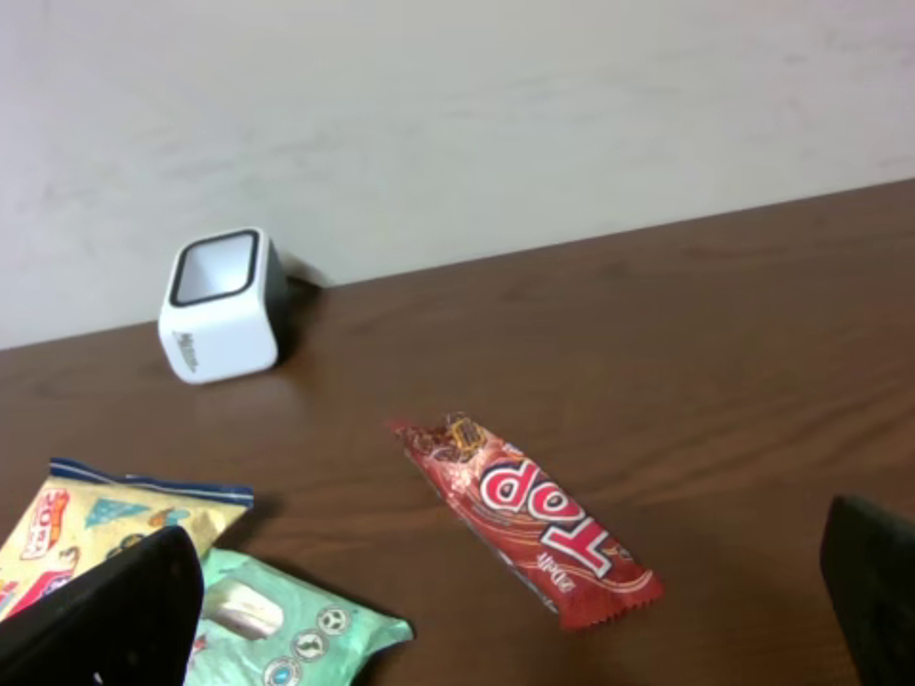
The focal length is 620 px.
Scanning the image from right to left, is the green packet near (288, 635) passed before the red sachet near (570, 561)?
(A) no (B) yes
(A) no
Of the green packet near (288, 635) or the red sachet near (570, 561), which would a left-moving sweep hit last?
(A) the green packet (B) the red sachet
(A) the green packet
